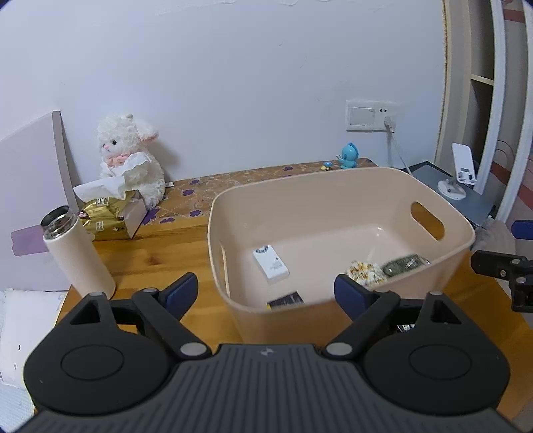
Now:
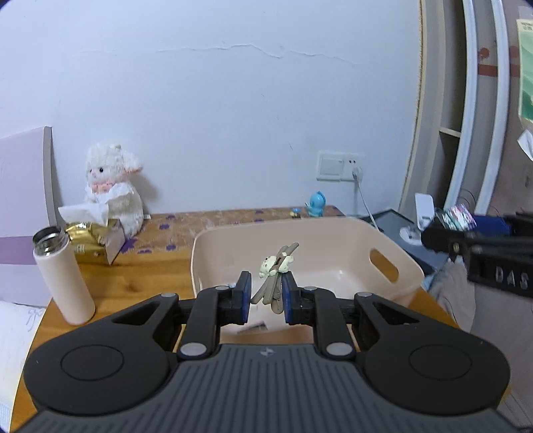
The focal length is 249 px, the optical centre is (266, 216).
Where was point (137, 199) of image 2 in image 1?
[156, 167]
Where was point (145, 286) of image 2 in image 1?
[167, 257]
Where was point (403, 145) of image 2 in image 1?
[435, 93]
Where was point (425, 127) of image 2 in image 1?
[456, 74]
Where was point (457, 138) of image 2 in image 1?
[490, 86]
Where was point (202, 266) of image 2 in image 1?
[225, 230]
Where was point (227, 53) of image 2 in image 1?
[234, 7]
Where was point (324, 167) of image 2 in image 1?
[354, 116]
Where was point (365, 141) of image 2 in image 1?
[395, 88]
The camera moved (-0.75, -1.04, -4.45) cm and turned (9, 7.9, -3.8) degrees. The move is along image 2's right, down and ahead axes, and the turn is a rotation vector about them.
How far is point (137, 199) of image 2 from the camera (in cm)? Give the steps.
Match in image 1: (156, 167)
Lens distortion: too large to triangulate
Depth by eye ~ 57.0 cm
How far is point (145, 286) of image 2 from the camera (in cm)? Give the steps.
Match in image 1: (167, 257)
Lens distortion: too large to triangulate
Depth by eye ~ 39.9 cm
